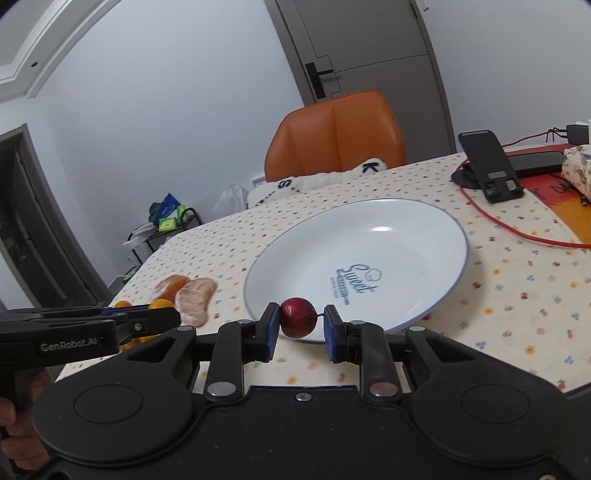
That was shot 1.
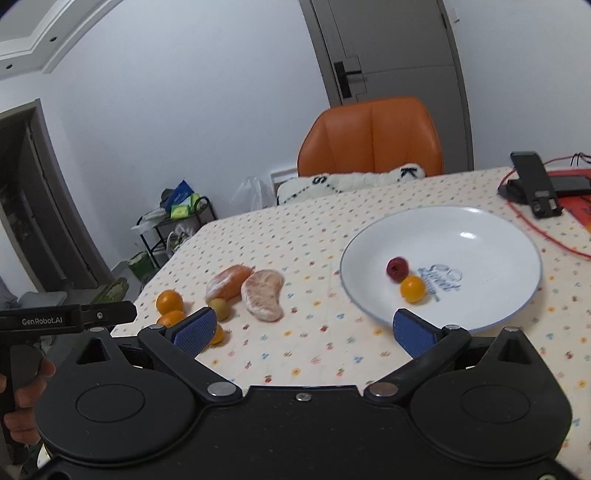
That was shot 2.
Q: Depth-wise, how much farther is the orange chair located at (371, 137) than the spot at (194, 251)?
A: 30.5 cm
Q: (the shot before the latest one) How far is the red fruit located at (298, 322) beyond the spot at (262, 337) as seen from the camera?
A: 3.4 cm
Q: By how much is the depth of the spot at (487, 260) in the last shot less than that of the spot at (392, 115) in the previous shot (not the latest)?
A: 39.5 cm
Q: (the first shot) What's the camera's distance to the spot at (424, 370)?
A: 6.6 cm
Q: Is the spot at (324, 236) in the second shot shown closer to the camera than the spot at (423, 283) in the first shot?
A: no
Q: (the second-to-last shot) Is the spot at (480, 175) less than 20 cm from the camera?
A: no
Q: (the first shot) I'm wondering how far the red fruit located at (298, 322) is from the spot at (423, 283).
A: 14.1 cm
